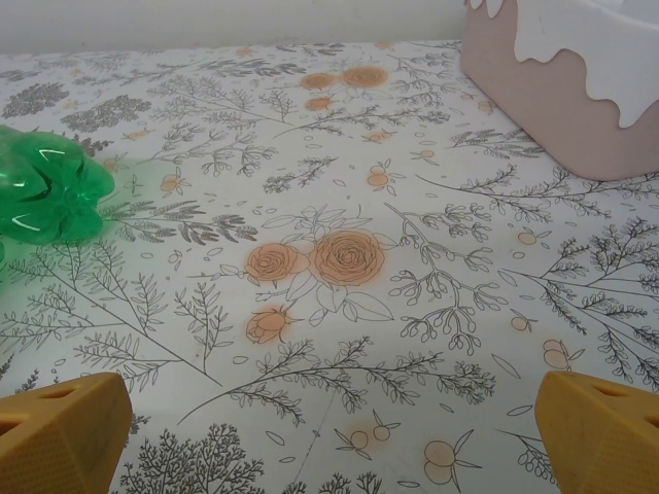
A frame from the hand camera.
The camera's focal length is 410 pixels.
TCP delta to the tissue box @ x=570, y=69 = 130 millimetres right, then 62 millimetres up, then 169 millimetres forward
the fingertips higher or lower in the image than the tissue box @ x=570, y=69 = lower
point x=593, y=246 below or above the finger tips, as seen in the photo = above
